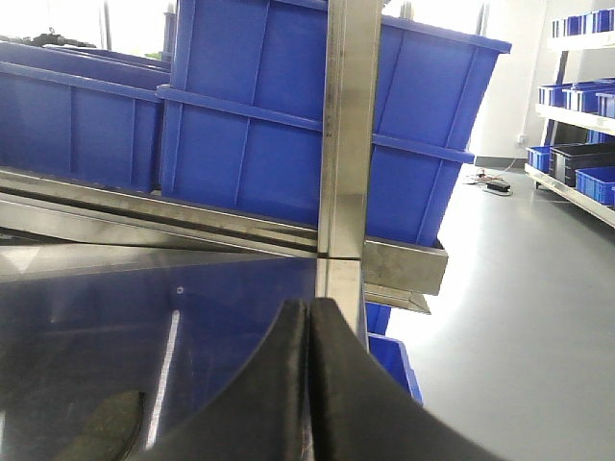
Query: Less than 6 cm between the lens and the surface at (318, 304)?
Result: No.
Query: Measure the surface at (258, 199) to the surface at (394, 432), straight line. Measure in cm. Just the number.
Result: 68.9
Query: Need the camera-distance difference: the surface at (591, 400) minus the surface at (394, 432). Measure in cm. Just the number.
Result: 172.7
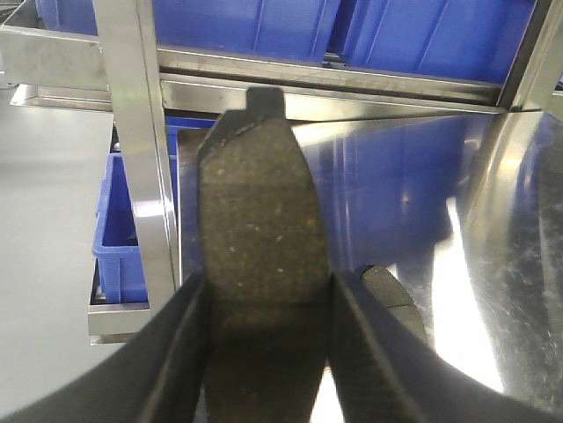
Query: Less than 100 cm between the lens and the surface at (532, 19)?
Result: Yes.
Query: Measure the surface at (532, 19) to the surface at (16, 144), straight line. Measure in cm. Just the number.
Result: 222.6
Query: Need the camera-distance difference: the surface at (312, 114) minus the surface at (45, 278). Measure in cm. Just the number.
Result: -78.3
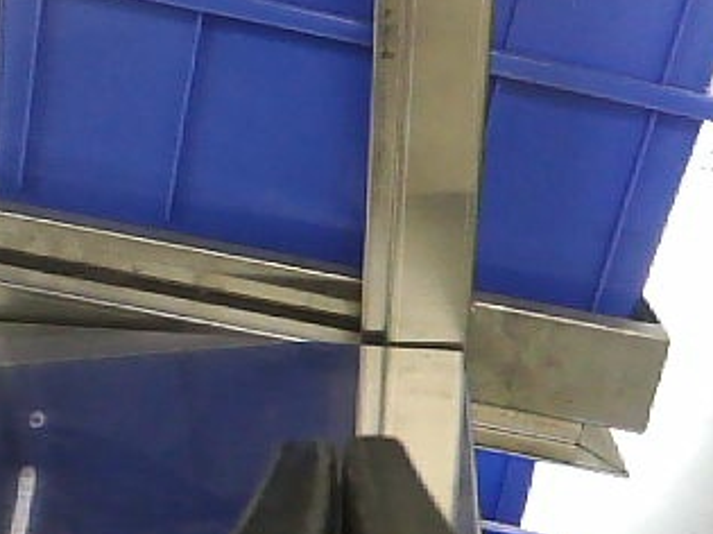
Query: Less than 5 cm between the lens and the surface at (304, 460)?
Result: No.
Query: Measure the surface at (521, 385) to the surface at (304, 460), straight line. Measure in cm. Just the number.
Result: 62.7
